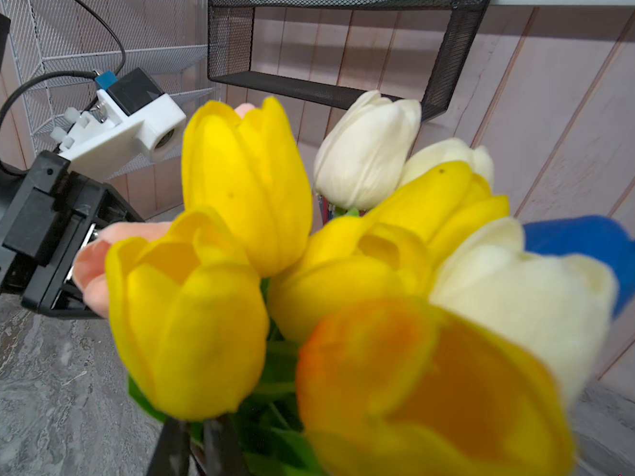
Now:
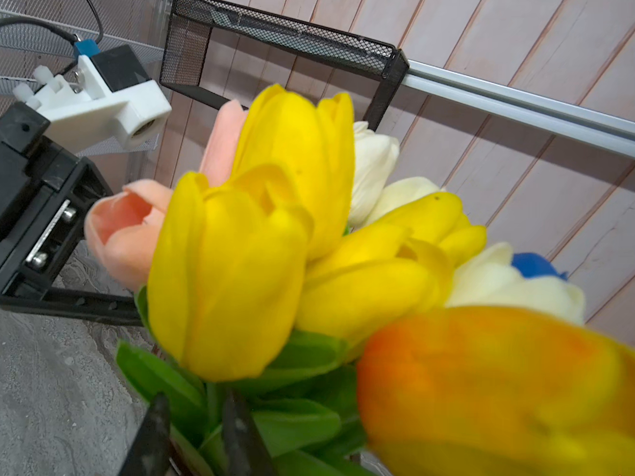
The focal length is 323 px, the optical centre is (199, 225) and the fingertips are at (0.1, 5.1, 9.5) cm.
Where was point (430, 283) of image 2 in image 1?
[395, 277]
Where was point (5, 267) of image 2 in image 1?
[51, 286]
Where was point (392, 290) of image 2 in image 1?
[352, 288]
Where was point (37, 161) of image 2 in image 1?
[68, 195]
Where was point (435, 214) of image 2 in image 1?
[438, 191]
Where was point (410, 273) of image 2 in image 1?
[367, 270]
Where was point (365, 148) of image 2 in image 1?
[371, 123]
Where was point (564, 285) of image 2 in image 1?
[564, 265]
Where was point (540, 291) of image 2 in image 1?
[533, 274]
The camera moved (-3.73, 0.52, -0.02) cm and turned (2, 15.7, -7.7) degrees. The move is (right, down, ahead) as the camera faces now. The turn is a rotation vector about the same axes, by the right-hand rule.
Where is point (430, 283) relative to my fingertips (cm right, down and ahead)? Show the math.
Match in image 1: (395, 277)
Lens distortion: small
Without the rotation = (395, 277) rotated by (-2, -15.7, 7.7) degrees = (282, 300)
Shift in x = 282 - 430 = -148 px
Pixels from centre = 282 - 199 = 83 px
Depth = (focal length * move right - pixels from centre * move ahead) / shift = (323 * (-3.73) - 83 * (-0.02)) / (-148) = (-1204.79 - (-1.66)) / (-148) = -1203.13 / (-148) = 8.1 cm
Right of the camera = (x - centre x) * depth / focal length = (430 - 199) * 8.1 / 323 = 5.8 cm
Down from the camera = (y - centre y) * depth / focal length = (283 - 225) * 8.1 / 323 = 1.5 cm
Offset = (right, down, depth) - fingertips = (5.8, 1.5, 8.1) - (0.1, 5.1, 9.5) = (5.7, -3.6, -1.4) cm
Would the fingertips close on that exact spot? no
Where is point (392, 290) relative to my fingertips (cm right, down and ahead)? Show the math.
Match in image 1: (352, 288)
Lens distortion: small
Without the rotation = (352, 288) rotated by (-2, -15.7, 7.7) degrees = (245, 307)
Shift in x = 245 - 392 = -147 px
Pixels from centre = 245 - 199 = 46 px
Depth = (focal length * move right - pixels from centre * move ahead) / shift = (323 * (-3.73) - 46 * (-0.02)) / (-147) = (-1204.79 - (-0.92)) / (-147) = -1203.87 / (-147) = 8.2 cm
Right of the camera = (x - centre x) * depth / focal length = (392 - 199) * 8.2 / 323 = 4.9 cm
Down from the camera = (y - centre y) * depth / focal length = (290 - 225) * 8.2 / 323 = 1.7 cm
Offset = (right, down, depth) - fingertips = (4.9, 1.7, 8.2) - (0.1, 5.1, 9.5) = (4.8, -3.4, -1.3) cm
Would the fingertips close on that exact spot? no
